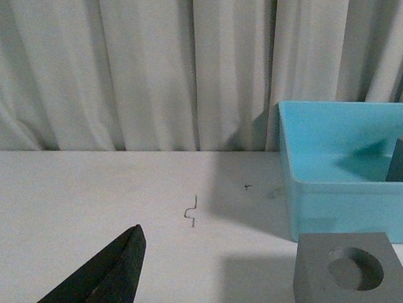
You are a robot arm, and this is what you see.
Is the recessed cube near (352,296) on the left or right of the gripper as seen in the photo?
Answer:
right
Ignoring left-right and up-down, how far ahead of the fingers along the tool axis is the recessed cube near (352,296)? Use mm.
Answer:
115
